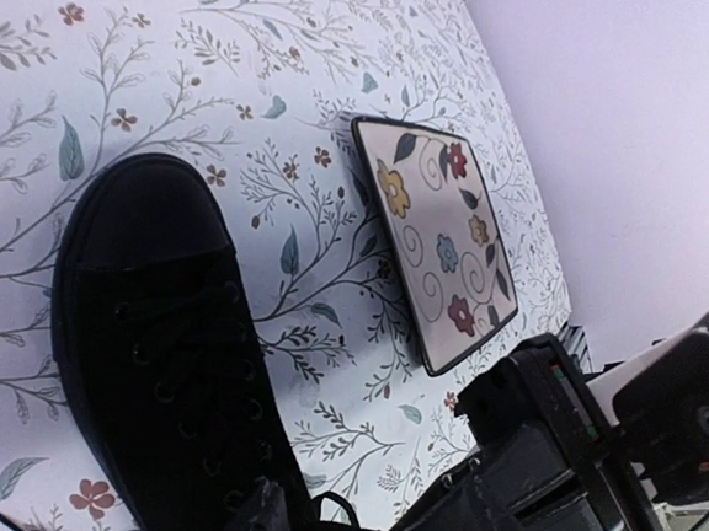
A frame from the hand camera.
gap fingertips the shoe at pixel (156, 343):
9.8 cm
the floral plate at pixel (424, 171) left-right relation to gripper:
right
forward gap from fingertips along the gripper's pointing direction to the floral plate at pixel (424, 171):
32.5 cm
